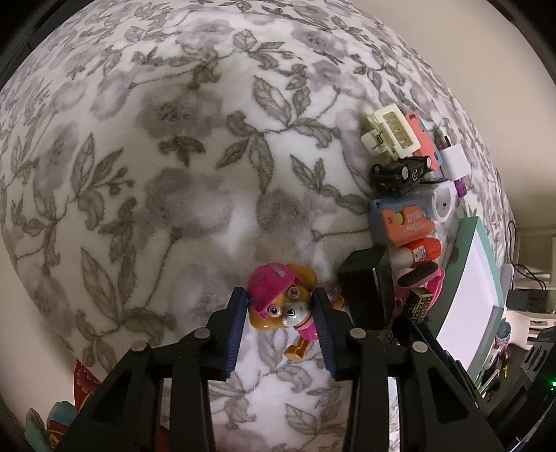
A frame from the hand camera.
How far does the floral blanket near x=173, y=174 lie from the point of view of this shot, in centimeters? Maybe 13.0 cm.
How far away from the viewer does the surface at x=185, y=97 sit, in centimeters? The depth is 13.3 cm.
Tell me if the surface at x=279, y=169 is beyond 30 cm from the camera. No
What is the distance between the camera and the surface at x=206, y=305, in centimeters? About 13.2 cm from the camera.
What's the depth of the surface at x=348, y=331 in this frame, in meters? Roughly 0.077 m.
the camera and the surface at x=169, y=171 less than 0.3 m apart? Yes
